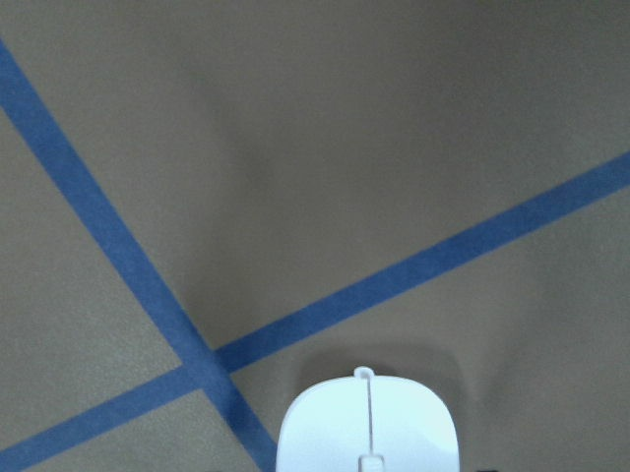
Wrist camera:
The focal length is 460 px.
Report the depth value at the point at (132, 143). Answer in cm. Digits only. 13.0
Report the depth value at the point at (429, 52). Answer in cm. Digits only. 12.6
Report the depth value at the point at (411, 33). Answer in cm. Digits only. 12.4
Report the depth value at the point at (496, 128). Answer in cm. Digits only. 13.4
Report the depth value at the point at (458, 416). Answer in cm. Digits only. 16.6
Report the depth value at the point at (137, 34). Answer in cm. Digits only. 12.2
